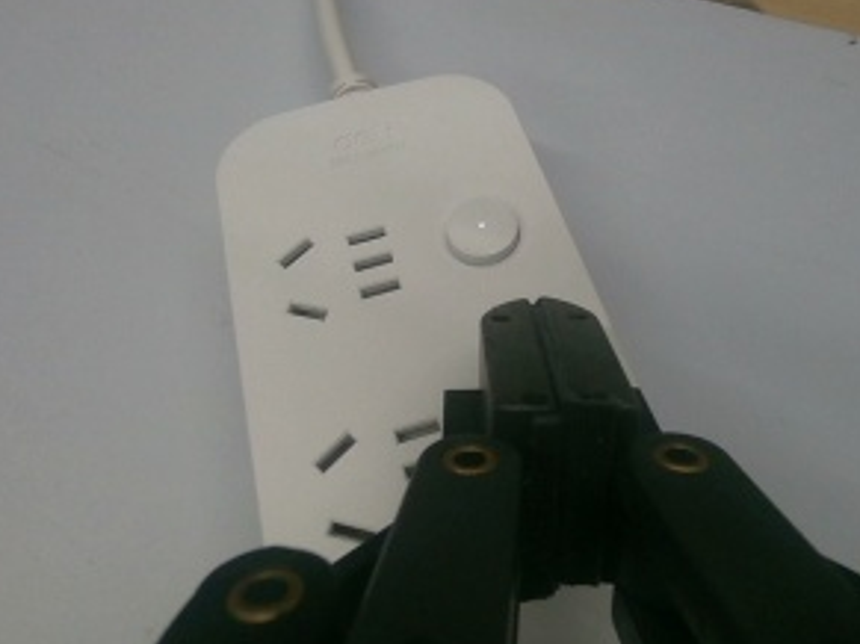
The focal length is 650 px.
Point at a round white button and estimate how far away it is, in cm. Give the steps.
Pixel: (483, 231)
Edges: (447, 231), (518, 231)
Size in the image = 518 - 447 = 71 px
Physical size ≈ 1.4 cm
Depth = focal length · physical size / size in the image = 650 · 1.4 / 71 = 12.8 cm
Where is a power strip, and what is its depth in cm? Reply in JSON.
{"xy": [356, 302], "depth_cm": 12.0}
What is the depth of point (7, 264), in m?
0.166
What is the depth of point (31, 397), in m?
0.148
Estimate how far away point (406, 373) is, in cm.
11.2
